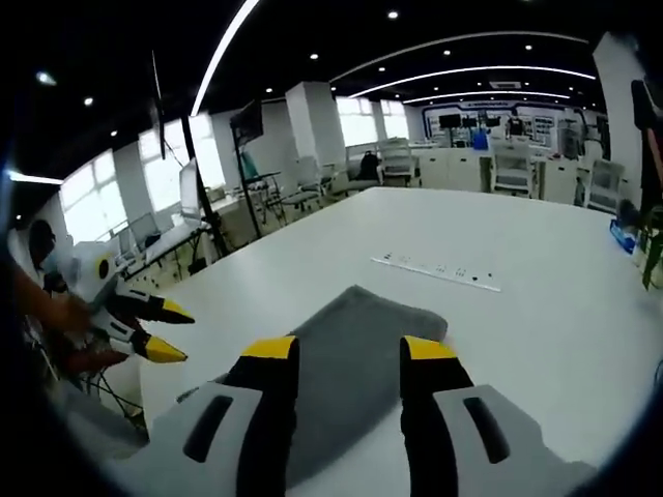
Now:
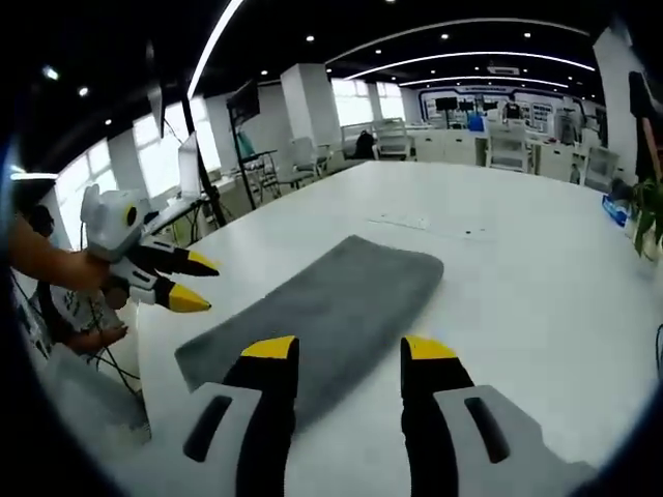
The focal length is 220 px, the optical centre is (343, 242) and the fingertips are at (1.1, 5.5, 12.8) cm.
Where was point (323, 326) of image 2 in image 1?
[323, 384]
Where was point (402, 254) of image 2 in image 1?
[405, 310]
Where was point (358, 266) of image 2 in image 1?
[360, 323]
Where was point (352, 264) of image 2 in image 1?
[354, 320]
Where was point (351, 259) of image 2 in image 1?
[353, 314]
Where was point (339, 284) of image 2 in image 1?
[339, 342]
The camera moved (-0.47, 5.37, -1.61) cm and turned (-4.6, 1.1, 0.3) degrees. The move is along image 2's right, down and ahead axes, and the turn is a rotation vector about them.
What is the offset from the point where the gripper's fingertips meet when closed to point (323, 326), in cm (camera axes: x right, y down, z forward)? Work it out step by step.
Same point in image 1: (323, 384)
Lens distortion: too large to triangulate
Depth ≈ 24.8 cm
Right of the camera ≈ -2.4 cm
Down from the camera ≈ 10.1 cm
Offset = (right, down, depth) - fingertips = (-2.4, 10.1, 24.8) - (1.1, 5.5, 12.8) = (-3.5, 4.6, 12.0) cm
Is that point where the fingertips would close? no
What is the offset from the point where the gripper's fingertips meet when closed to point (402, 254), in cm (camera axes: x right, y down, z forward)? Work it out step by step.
Same point in image 1: (405, 310)
Lens distortion: too large to triangulate
Depth ≈ 32.1 cm
Right of the camera ≈ 8.8 cm
Down from the camera ≈ 1.8 cm
Offset = (right, down, depth) - fingertips = (8.8, 1.8, 32.1) - (1.1, 5.5, 12.8) = (7.7, -3.7, 19.3) cm
Is that point where the fingertips would close? no
